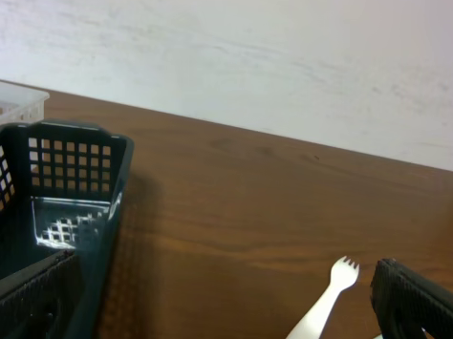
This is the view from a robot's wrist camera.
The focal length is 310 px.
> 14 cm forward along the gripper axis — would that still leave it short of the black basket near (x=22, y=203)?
yes
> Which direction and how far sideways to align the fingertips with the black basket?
left 22 cm
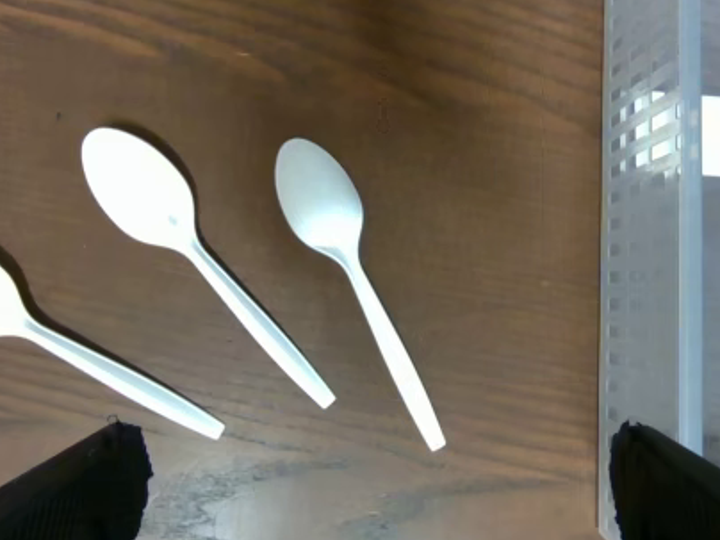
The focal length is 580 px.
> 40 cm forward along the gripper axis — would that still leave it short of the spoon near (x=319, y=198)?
no
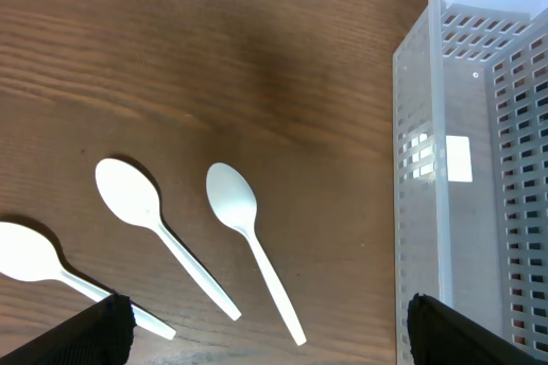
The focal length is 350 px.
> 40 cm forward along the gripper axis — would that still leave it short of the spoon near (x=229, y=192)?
no
